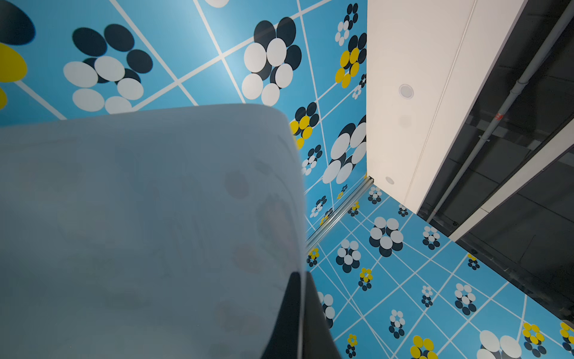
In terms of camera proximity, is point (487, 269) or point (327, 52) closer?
point (327, 52)

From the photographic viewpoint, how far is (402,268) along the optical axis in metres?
0.716

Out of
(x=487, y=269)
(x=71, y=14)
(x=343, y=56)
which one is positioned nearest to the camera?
(x=71, y=14)

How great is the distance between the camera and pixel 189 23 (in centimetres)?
25.2

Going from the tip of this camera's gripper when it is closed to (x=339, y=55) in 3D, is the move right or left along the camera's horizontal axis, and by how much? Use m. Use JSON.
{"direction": "right", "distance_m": 0.096}

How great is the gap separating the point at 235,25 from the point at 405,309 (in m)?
0.852

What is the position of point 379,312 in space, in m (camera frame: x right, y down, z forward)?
(0.278, 0.455, 0.676)

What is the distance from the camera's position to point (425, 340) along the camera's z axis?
60.6 cm

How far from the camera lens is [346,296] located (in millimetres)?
731

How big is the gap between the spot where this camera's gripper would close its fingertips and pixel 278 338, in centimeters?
3.6

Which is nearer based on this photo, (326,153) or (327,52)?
(327,52)

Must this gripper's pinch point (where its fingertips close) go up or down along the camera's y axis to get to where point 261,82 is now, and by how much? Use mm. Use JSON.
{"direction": "up", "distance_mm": 194}

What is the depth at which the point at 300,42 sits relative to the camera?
0.368 m

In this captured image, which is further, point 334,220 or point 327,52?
point 334,220

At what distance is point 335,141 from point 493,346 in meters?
0.689

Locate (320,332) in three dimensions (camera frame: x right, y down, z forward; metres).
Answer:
(0.007, 0.047, 0.062)

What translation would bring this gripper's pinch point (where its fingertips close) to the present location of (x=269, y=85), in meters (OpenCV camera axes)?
(-0.050, -0.194, 0.273)

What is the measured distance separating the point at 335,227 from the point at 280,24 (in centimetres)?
73.7

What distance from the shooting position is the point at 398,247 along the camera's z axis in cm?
75.4

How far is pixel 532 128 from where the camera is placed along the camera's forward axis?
4.529 ft

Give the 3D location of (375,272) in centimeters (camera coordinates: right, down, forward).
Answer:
(29.2, 35.7, 73.8)

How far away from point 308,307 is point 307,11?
41.1 cm

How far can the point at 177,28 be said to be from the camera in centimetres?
24.6

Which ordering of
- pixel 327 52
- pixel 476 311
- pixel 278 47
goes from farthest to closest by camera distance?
pixel 476 311, pixel 327 52, pixel 278 47

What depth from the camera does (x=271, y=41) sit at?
332mm

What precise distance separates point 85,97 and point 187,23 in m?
0.139

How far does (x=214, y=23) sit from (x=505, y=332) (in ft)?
3.177
